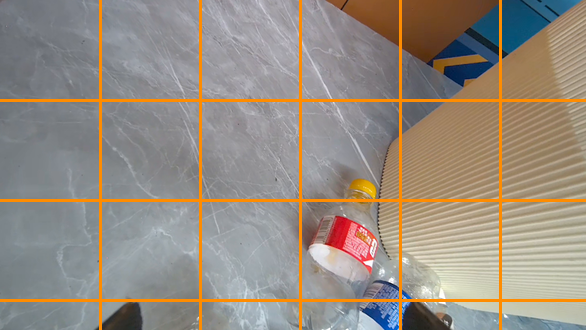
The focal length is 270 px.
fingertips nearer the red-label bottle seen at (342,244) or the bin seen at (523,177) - The red-label bottle
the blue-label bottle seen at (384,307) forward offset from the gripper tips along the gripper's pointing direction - 10.7 centimetres
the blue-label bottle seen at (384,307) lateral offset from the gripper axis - 10.6 centimetres right
